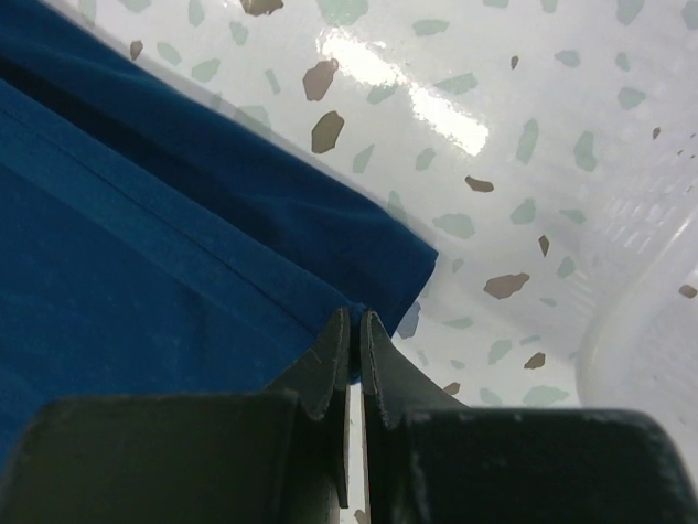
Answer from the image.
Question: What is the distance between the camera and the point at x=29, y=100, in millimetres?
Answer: about 190 mm

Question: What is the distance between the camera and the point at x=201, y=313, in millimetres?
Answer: about 230 mm

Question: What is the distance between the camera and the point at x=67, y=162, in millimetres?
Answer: about 189 mm

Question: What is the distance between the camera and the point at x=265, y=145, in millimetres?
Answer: about 201 mm

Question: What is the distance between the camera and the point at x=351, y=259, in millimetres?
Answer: about 199 mm

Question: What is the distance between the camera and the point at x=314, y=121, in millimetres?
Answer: about 200 mm

